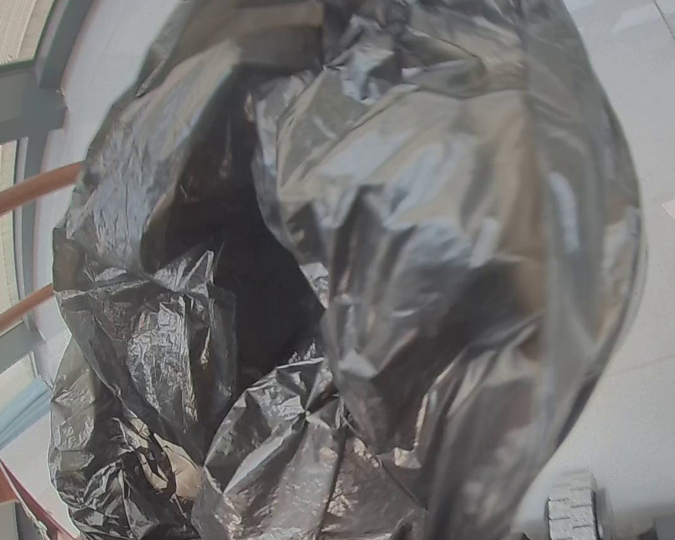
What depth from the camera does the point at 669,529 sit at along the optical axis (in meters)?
0.172

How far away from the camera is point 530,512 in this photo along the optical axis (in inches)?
13.18

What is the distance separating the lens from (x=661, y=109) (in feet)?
0.569

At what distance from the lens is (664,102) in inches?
6.72

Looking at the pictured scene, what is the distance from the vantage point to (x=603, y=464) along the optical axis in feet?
0.863

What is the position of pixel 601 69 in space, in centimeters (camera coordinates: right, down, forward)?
(18.9, -17.6, 19.3)

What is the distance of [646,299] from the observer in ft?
0.688

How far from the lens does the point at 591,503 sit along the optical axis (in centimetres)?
22.5

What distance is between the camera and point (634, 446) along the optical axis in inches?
9.29

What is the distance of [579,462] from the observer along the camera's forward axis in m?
0.280
